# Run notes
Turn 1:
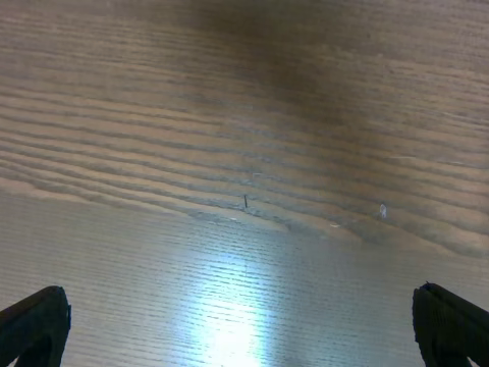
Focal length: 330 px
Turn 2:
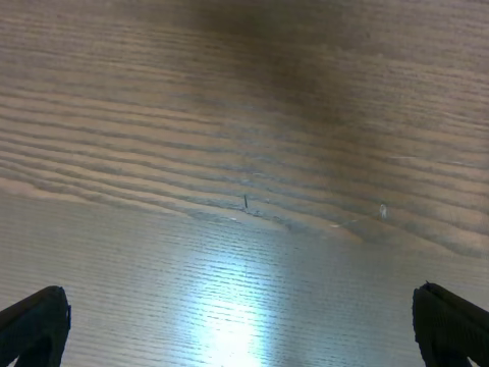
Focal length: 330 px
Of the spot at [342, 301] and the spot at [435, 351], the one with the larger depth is the spot at [342, 301].
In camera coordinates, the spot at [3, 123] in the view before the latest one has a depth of 26.4 cm.
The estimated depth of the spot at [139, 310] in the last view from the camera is 27.6 cm.
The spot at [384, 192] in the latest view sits 25.8 cm from the camera.
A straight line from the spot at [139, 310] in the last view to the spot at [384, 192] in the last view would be 22.2 cm long.
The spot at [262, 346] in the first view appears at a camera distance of 27.5 cm.
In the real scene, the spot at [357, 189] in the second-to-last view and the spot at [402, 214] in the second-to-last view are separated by 4.1 cm, point to point.
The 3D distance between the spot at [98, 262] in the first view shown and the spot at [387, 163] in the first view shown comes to 24.5 cm.
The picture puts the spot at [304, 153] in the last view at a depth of 25.8 cm.
